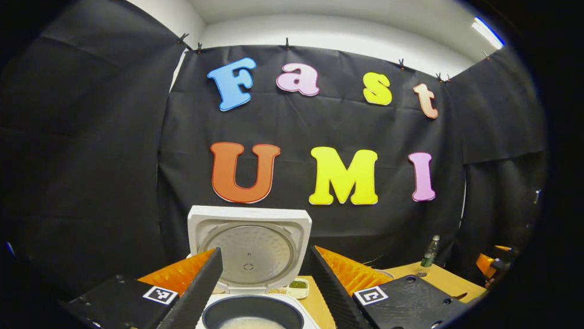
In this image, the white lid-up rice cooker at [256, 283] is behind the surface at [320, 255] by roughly 18.6 cm.
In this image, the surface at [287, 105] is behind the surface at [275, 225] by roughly 57.5 cm.
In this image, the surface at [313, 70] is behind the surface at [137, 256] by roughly 40.5 cm.
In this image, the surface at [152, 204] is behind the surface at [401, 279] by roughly 57.8 cm.
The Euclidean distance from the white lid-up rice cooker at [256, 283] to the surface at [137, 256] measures 64.0 cm.
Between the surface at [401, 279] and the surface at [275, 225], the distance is 26.2 cm.
